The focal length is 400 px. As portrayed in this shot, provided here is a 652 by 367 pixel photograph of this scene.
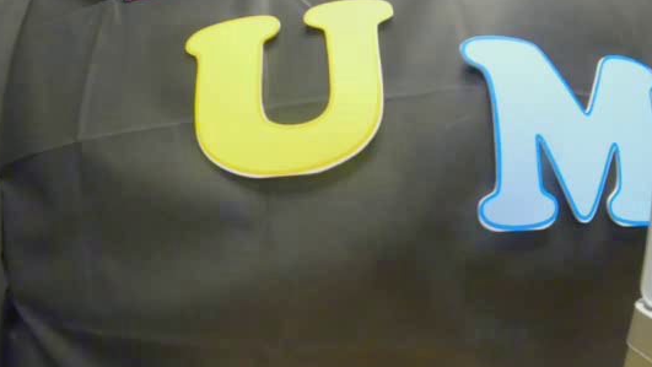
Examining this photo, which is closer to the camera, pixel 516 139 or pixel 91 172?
pixel 516 139

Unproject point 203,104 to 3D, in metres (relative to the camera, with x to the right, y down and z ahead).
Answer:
(-0.203, -0.157, 0.632)

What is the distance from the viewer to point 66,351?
2.021 ft

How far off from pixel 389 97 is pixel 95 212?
1.843ft

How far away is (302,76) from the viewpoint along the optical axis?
622mm

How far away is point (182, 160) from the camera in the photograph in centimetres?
62.5

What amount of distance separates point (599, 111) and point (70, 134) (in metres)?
0.973

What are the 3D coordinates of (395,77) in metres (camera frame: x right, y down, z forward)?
(0.109, -0.195, 0.602)

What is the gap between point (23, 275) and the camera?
0.653 m

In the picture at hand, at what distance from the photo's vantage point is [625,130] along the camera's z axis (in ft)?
1.715

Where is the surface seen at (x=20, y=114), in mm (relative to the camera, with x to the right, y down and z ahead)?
(-706, -232, 712)

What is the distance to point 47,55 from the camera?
0.732 m

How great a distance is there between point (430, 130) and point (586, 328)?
0.433m

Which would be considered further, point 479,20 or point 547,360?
point 479,20

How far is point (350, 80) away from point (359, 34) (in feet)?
0.335

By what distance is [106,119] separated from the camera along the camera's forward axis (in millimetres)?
667

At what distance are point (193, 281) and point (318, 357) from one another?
0.246 m

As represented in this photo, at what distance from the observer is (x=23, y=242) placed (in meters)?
0.662

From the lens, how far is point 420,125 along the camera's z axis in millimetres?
582

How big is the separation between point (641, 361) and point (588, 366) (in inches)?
10.57

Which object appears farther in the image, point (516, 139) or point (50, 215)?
point (50, 215)
